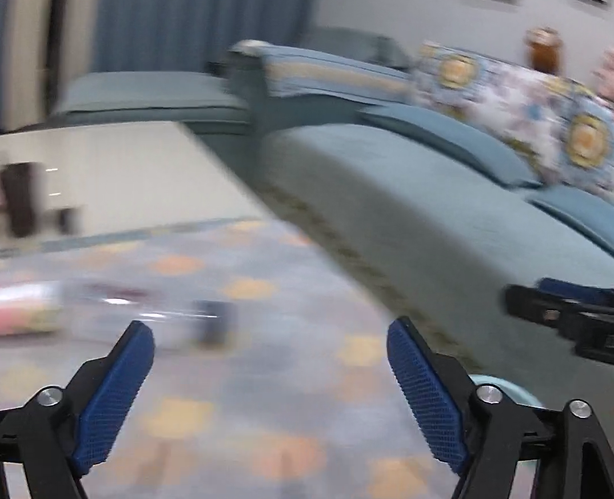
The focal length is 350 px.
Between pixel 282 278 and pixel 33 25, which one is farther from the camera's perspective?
pixel 33 25

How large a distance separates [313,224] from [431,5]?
1.409 m

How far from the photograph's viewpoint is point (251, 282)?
42.0cm

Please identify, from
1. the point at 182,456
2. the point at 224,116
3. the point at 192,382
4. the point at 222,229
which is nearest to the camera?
the point at 182,456

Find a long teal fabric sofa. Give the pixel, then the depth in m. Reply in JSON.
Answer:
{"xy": [414, 197], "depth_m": 0.739}

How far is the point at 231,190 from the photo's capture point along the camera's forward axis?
639mm

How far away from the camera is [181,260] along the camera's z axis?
0.425 metres

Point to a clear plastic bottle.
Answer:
(71,313)

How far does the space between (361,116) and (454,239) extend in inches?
29.98

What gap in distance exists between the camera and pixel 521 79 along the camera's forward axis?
0.958 metres

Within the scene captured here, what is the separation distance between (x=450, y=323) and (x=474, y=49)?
135.2cm

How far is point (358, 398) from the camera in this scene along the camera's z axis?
0.304m

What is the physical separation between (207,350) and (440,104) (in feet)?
4.056

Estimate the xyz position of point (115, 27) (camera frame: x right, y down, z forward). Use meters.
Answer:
(-1.107, -1.320, 1.553)

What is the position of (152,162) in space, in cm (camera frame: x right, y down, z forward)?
(-32.8, -18.5, 68.4)

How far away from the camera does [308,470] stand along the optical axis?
0.234m

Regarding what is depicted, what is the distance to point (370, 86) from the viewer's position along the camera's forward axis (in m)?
1.239

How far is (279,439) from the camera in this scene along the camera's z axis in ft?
0.835

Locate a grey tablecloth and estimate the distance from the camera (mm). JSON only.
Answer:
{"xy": [215, 426], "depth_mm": 251}

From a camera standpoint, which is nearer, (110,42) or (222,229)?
(222,229)
